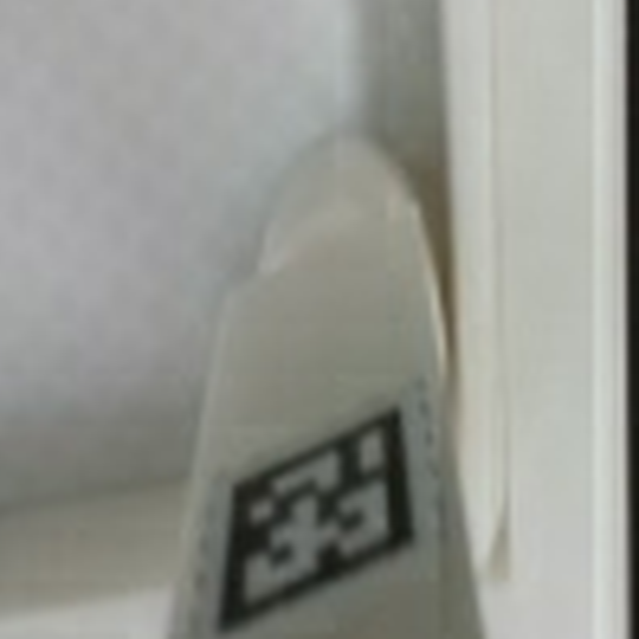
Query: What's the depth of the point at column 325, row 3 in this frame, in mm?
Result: About 183 millimeters.
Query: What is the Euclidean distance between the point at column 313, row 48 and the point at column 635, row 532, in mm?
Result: About 85 millimeters.
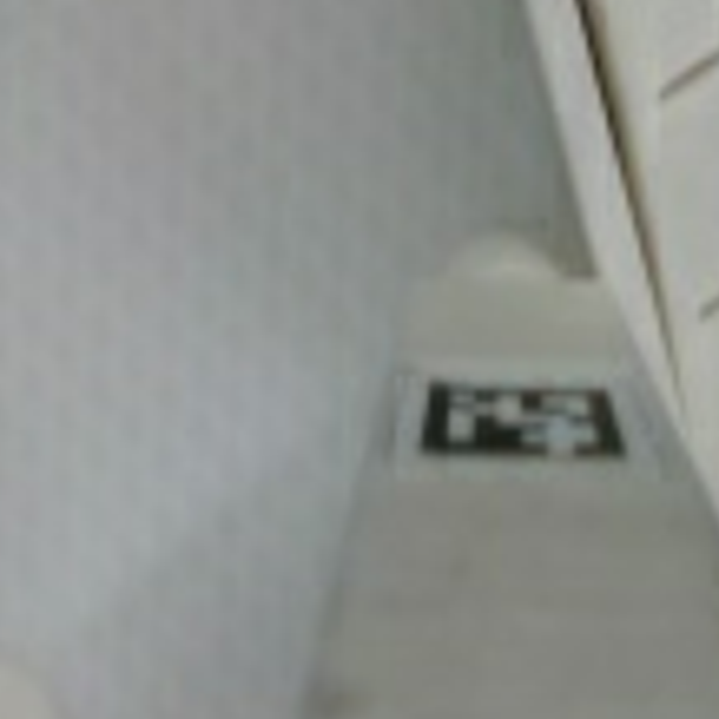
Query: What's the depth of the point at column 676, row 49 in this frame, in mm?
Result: About 154 millimeters.
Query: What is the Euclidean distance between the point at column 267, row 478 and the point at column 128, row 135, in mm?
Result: About 42 millimeters.
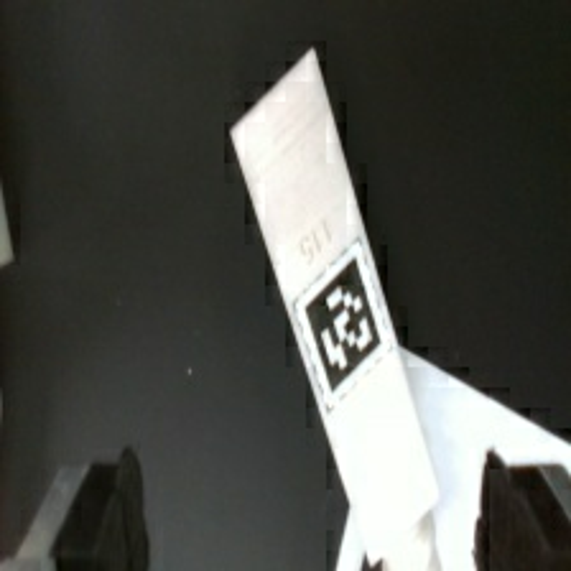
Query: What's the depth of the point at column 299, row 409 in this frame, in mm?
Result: About 170 millimeters.
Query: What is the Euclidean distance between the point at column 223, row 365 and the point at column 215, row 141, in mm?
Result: About 51 millimeters.
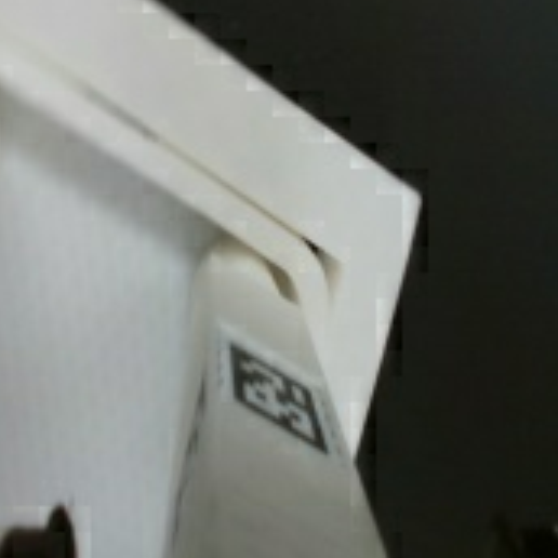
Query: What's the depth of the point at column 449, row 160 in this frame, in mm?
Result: About 198 millimeters.
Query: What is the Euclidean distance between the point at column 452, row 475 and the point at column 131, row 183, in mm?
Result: About 145 millimeters.
